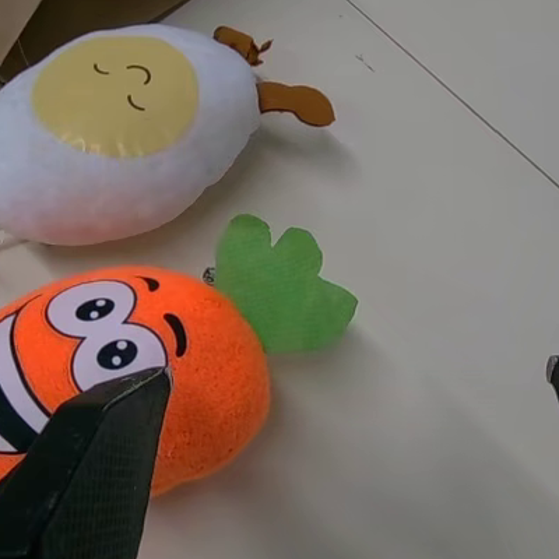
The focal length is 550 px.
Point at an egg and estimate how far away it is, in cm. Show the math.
Pixel: (108, 137)
Edge pixels: (81, 36), (185, 207)
Apparent size = √((185 - 81)² + (207 - 36)²) = 200 px
Real size ≈ 6.7 cm
Distance = focal length × real size / apparent size = 550 × 6.7 / 200 = 18.4 cm
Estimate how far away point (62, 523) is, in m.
0.061
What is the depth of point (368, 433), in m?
0.176
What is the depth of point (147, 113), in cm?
17.2
